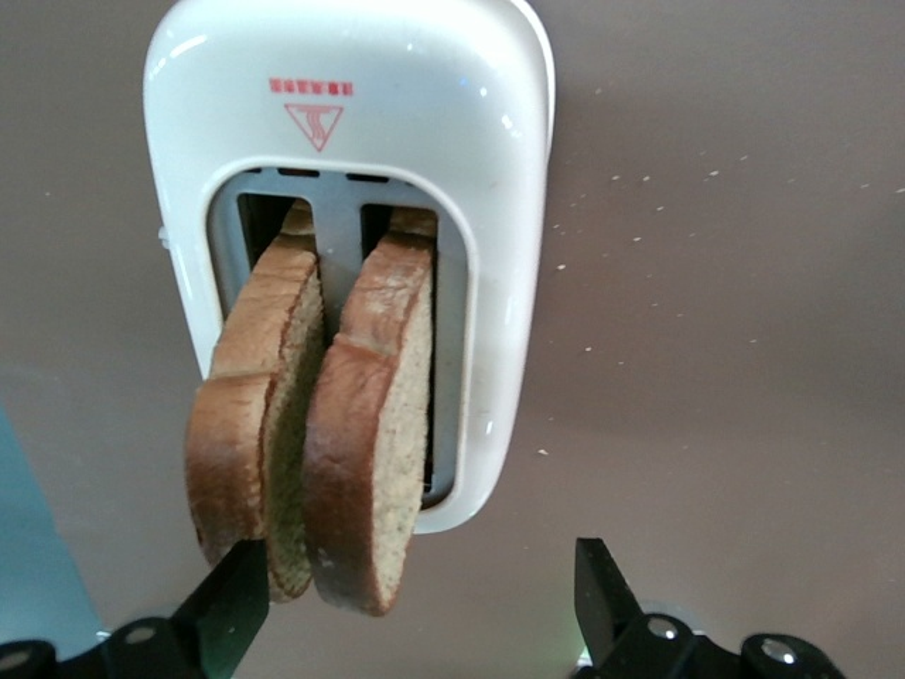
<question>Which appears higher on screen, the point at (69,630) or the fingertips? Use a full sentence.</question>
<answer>In the 2D image, the fingertips appear higher than the point at (69,630).</answer>
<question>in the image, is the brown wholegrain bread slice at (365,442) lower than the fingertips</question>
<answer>No.</answer>
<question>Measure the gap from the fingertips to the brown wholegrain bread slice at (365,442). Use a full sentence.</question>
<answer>The gap between the jaw tips and the brown wholegrain bread slice at (365,442) is about 4.6 centimeters.</answer>
